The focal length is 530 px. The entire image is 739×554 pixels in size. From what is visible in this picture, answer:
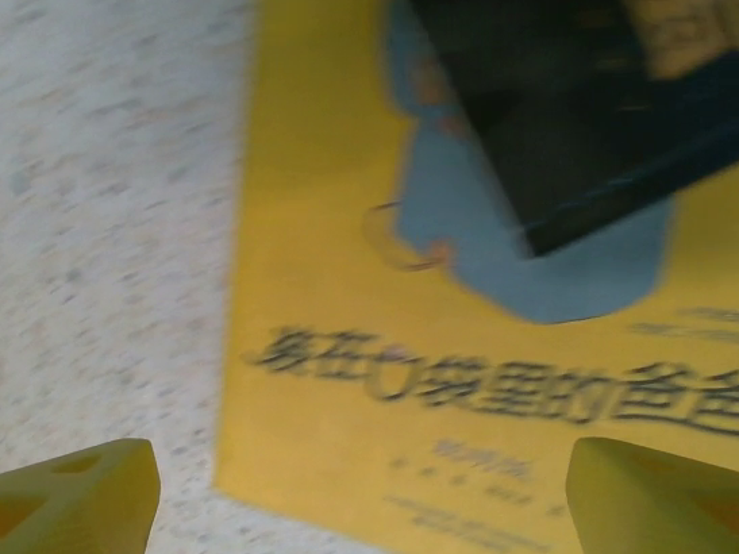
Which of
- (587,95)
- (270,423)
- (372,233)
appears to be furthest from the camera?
(270,423)

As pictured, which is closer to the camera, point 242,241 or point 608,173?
point 608,173

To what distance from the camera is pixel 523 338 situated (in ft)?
0.43

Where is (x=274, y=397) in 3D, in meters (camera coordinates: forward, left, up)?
(0.150, 0.027, -0.034)

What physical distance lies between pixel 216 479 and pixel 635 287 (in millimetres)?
130

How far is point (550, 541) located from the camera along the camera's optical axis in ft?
0.47

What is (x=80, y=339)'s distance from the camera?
0.17m

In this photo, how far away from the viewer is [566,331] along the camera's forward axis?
0.421ft

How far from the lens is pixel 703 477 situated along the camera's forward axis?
0.245 feet

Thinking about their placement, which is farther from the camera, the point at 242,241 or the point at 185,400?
the point at 185,400

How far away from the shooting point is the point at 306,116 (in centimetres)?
12.5

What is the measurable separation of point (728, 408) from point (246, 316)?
120 mm

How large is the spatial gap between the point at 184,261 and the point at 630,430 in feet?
0.42

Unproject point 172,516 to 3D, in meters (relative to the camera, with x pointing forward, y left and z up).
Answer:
(0.192, 0.072, -0.088)

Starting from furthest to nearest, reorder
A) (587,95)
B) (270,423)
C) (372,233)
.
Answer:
(270,423) > (372,233) > (587,95)

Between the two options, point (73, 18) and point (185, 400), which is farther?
point (185, 400)

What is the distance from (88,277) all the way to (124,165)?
40 millimetres

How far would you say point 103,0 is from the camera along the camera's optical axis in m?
0.13

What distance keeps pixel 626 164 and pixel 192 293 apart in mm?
121

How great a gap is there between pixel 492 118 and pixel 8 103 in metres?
0.14

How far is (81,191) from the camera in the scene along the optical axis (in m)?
0.15

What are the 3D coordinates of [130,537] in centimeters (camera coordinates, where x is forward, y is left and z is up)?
(8.4, 3.9, -4.2)

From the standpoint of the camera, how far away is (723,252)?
115mm
